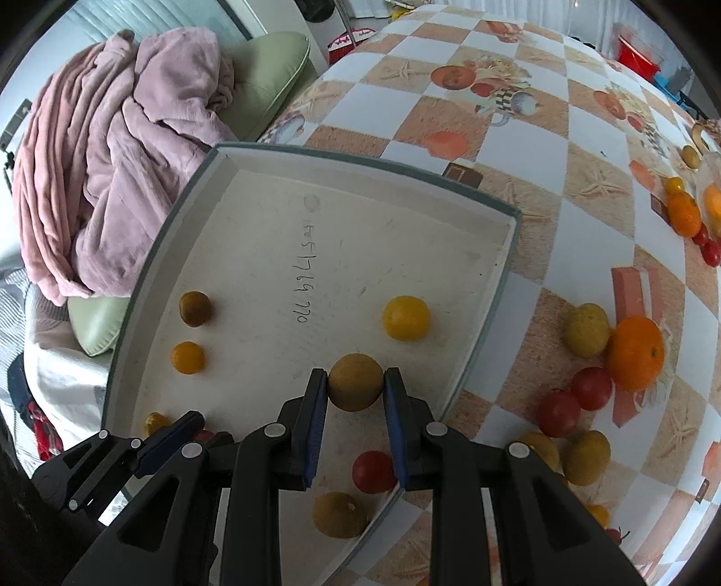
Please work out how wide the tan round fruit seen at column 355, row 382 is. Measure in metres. About 0.023 metres, judging by the image.
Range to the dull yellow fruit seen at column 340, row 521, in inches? The depth is 4.0 inches.
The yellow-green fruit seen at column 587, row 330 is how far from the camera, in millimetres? Depth: 94 millimetres.
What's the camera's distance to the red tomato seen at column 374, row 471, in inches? Close to 4.3 inches.
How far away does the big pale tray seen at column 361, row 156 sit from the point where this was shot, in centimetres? Close to 12.9 centimetres.
